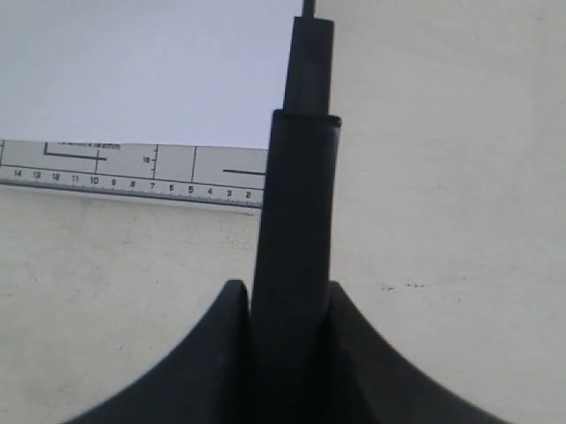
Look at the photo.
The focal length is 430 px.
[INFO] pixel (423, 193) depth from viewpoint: 26.4 cm.
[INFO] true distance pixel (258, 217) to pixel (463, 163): 12.8 cm.
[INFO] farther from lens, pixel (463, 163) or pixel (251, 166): Pixel (463, 163).
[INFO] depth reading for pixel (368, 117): 26.9 cm.
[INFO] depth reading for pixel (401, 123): 26.8 cm.
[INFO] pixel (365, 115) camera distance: 26.9 cm.
